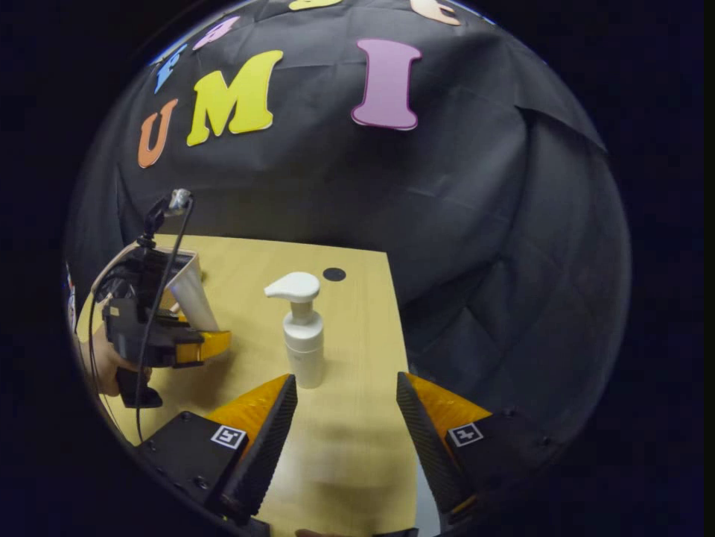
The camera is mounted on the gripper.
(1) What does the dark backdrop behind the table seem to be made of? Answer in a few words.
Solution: Black fabric
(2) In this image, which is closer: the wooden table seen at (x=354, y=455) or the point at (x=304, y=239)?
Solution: The wooden table seen at (x=354, y=455)
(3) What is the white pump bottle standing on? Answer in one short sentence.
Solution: The white pump bottle is standing on the light yellowish table.
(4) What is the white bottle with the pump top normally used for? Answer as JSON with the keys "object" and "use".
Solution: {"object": "white pump bottle", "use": "dispensing liquid or foam, such as soap"}
